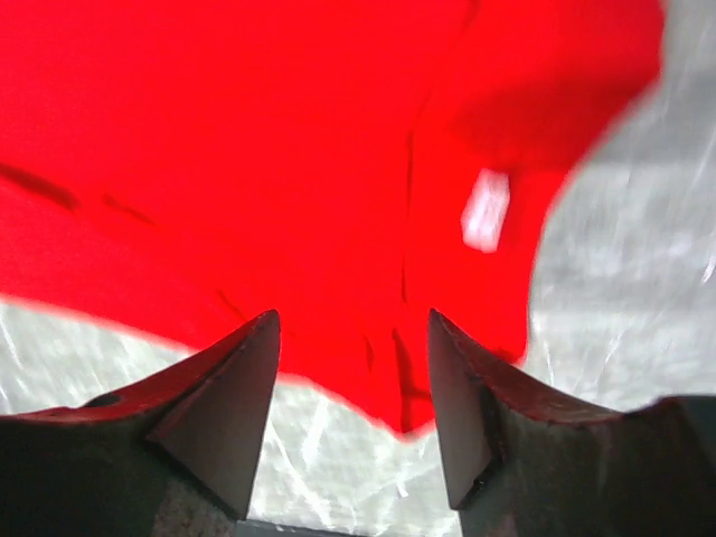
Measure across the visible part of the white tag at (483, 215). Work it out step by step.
Actual span ≈ 3.6 cm
Edges: (475, 248), (494, 172)
Span in pixels = √((494 − 475)² + (248 − 172)²) = 78 px
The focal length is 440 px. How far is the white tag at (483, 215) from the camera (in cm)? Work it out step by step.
Distance from the camera = focal length × actual span ÷ span in pixels = 440 × 3.6 ÷ 78 = 20.3 cm
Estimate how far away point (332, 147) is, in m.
0.212
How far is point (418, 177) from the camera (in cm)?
20.9
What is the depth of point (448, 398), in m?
0.106
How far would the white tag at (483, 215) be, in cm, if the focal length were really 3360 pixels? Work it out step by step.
Distance from the camera = focal length × actual span ÷ span in pixels = 3360 × 3.6 ÷ 78 = 155.1 cm
